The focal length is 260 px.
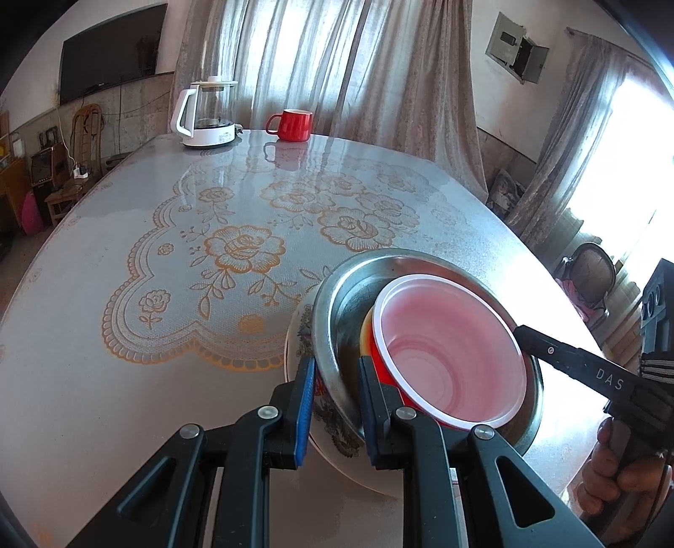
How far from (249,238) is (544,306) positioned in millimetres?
487

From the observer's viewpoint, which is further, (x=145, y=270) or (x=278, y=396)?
(x=145, y=270)

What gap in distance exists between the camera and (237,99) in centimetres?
127.1

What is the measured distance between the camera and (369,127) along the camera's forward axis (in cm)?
153.8

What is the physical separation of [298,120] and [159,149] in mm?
366

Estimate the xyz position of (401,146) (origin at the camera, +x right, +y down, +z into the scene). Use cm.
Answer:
(46.6, -103.9, 156.3)

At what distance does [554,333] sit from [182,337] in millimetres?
501

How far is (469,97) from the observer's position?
1.286 meters

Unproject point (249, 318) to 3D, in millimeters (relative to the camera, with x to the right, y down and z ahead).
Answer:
(-72, 20, 211)

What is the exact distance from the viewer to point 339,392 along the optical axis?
0.108 m

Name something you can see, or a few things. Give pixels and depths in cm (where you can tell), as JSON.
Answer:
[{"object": "glass kettle", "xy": [207, 114]}, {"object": "red mug", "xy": [293, 124], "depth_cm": 56.6}, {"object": "steel bowl", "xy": [350, 291], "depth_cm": 16.6}, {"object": "table", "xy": [127, 380], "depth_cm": 14.1}, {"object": "patterned ceramic bowl", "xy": [333, 426], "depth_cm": 12.8}]

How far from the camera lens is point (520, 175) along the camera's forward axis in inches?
80.56

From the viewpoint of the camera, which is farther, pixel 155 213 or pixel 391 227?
pixel 391 227

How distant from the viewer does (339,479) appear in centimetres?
13.8

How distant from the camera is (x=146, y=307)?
0.187m

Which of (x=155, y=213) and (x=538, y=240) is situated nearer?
(x=155, y=213)

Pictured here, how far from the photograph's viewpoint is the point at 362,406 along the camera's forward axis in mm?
93

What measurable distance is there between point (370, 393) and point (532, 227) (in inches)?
102.19
